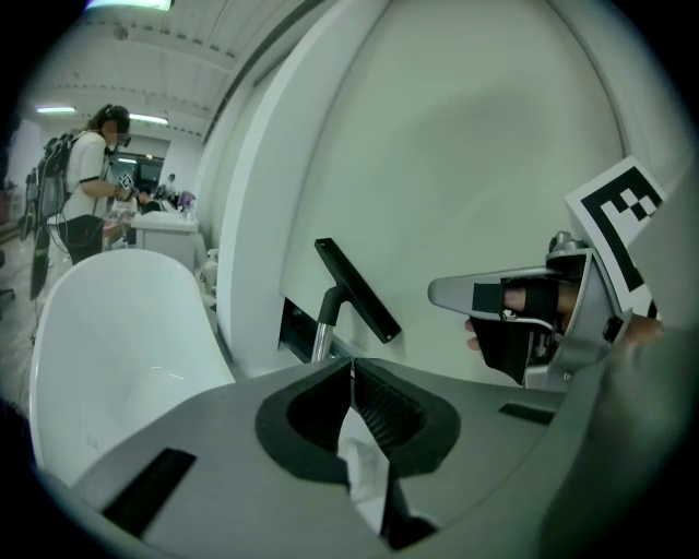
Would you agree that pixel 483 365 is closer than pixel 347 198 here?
Yes

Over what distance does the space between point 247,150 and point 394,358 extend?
2.216 feet

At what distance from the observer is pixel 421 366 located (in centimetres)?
27.1

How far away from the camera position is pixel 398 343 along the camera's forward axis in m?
0.298

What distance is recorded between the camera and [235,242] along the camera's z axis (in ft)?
1.262

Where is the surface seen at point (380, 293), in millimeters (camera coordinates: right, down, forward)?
(57, 28, 318)

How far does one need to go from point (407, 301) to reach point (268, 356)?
1.963 ft

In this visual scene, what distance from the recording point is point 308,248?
0.439 m

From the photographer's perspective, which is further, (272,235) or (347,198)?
(272,235)

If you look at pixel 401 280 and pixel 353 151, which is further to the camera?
pixel 353 151

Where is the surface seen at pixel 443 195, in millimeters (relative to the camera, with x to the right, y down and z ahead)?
(158, -141, 242)

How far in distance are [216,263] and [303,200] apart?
809 mm

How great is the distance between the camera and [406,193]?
0.280 meters

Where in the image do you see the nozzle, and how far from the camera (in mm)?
(358,289), 315 mm

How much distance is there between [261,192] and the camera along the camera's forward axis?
0.384m

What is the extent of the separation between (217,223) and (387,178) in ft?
4.948

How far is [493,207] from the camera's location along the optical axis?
19.8 centimetres

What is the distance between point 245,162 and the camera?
369 millimetres
